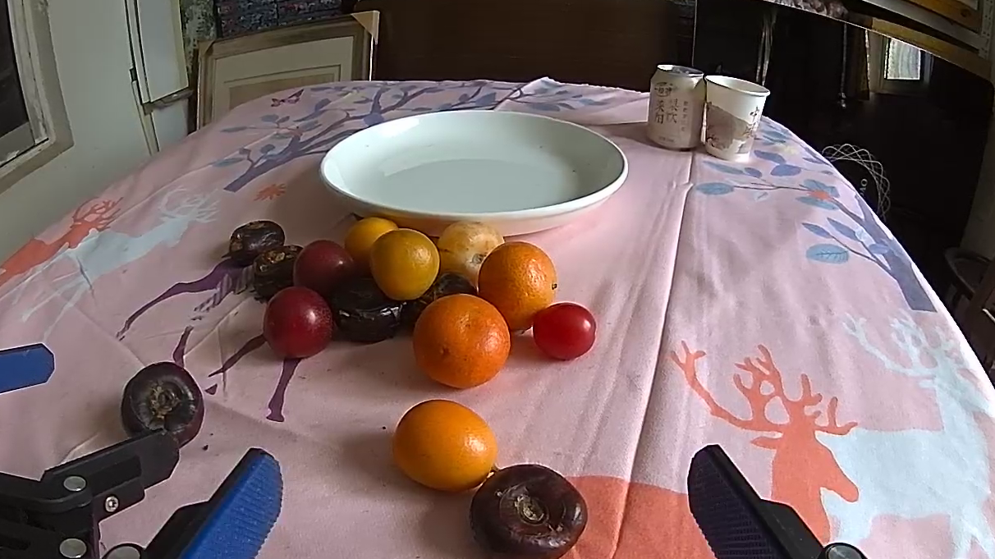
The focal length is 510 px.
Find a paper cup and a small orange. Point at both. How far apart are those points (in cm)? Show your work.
Paper cup: at (736, 100), depth ~ 44.5 cm
Small orange: at (463, 341), depth ~ 22.6 cm
Gap in the image plane ~ 35.4 cm
Depth gap = 44.5 - 22.6 = 21.9 cm
Distance = sqrt(gap in the image plane**2 + depth gap**2) = sqrt(35.4**2 + 21.9**2) = 41.6 cm
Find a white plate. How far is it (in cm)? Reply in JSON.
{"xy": [522, 174], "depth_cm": 44.0}
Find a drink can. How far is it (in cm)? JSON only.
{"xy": [672, 93], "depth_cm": 48.4}
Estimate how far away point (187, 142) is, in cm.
57.8
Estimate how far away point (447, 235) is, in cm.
29.8
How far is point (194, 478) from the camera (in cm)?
19.0
